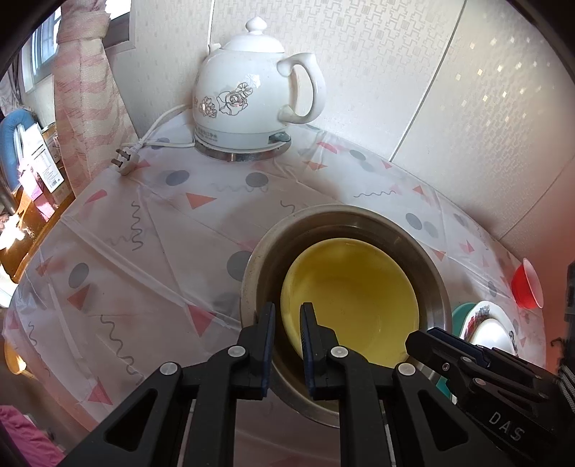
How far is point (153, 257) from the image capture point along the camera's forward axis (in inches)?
7.13

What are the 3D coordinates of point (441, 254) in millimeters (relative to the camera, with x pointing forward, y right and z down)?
(258, 221, 5)

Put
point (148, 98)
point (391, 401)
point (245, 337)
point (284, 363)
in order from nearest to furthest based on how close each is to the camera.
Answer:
point (391, 401), point (245, 337), point (284, 363), point (148, 98)

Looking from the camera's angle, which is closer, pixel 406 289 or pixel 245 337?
pixel 245 337

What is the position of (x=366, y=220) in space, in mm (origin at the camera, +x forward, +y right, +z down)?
(186, 72, -27)

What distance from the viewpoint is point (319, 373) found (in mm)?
70

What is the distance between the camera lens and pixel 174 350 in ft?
0.471

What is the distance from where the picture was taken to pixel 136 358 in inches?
5.15

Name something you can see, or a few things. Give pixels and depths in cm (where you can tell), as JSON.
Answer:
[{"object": "small red cup", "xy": [526, 285]}, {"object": "translucent cloth", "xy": [151, 230], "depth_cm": 19.6}, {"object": "plug", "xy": [122, 163], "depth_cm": 21.8}, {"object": "white electric kettle", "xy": [244, 96], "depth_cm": 20.1}, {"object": "pink striped curtain", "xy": [90, 107]}]

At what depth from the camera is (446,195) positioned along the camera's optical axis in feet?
1.213

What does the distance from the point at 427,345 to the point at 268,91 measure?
0.284m

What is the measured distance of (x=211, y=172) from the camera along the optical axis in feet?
0.836

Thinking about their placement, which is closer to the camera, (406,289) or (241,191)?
(406,289)

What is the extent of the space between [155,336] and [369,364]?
157mm

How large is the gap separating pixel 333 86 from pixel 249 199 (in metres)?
0.254

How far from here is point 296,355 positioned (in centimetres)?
12.9

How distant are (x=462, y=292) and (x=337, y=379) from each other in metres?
0.279

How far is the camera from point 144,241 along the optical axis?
18.8 cm
